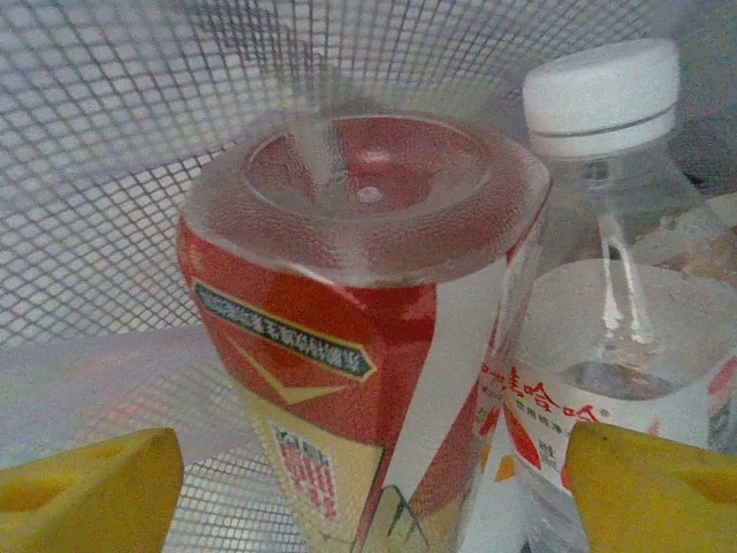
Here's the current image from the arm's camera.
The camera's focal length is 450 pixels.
For a person standing where the camera is and facing the same way, which hand, right or left, is nearer to the white ribbed cap located at (605,98)? Answer: right
If this photo were rotated 90 degrees clockwise, would the white ribbed cap located at (605,98) end up nearer the top or bottom? Answer: bottom
